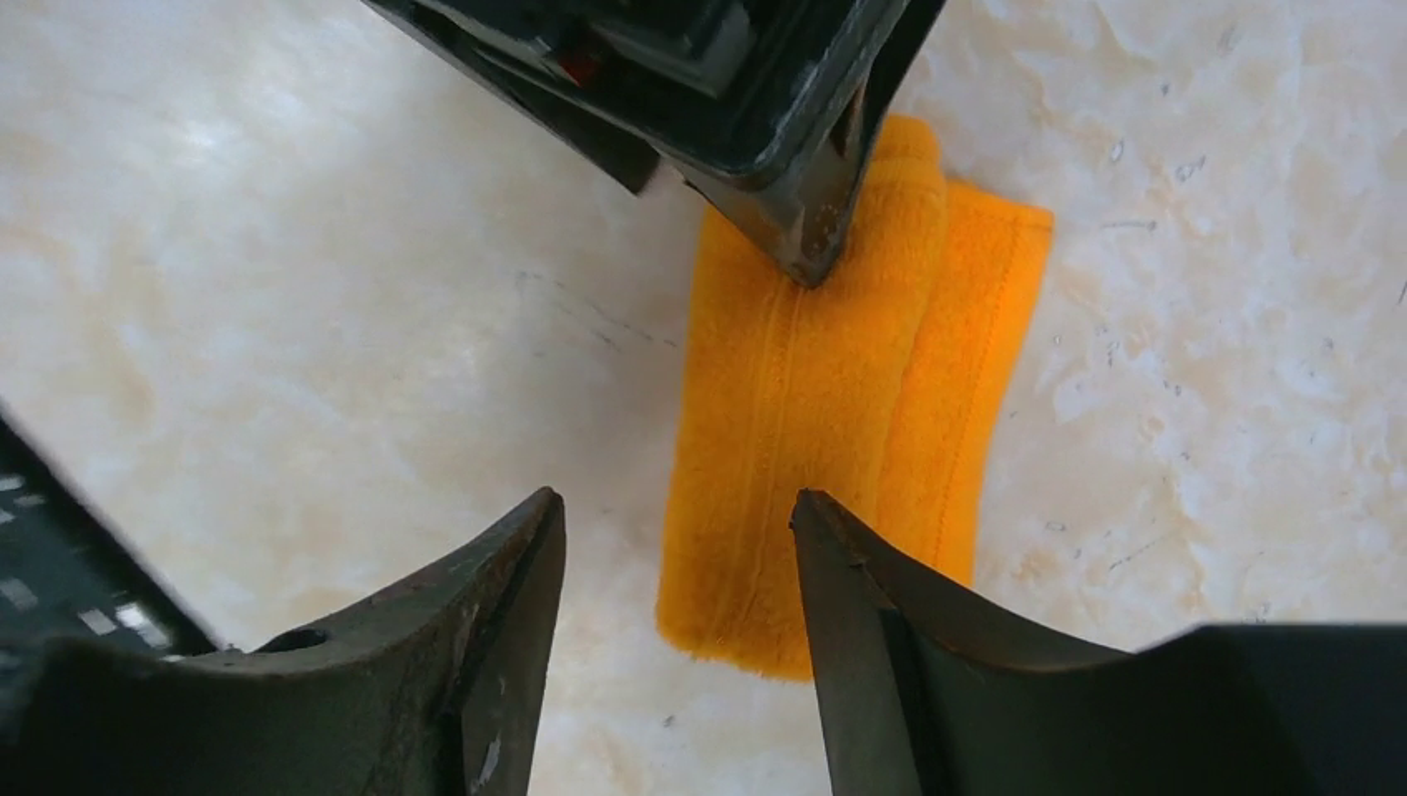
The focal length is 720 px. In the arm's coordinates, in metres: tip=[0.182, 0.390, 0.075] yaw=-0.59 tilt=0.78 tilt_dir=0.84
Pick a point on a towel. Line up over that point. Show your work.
Towel: pixel (847, 373)
Spot straight below the gripper: (659, 454)
Error right in the picture ≈ 0.045 m
Error up in the picture ≈ 0.025 m
Picture right, in the arm's axes = (cos(yaw), sin(yaw)) = (cos(-0.59), sin(-0.59)) = (0.831, -0.556)
Picture up, in the arm's axes = (-sin(yaw), cos(yaw)) = (0.556, 0.831)
Move = error right × picture right + error up × picture up = 0.045 × (0.831, -0.556) + 0.025 × (0.556, 0.831) = (0.051, -0.004) m
Target = tip + move = (0.182, 0.390) + (0.051, -0.004) = (0.233, 0.386) m
Length of the move = √(0.051² + (-0.004)²) = 0.051 m
Lined up before the move (within 0.02 m)? 0.051 ≥ 0.02, so no
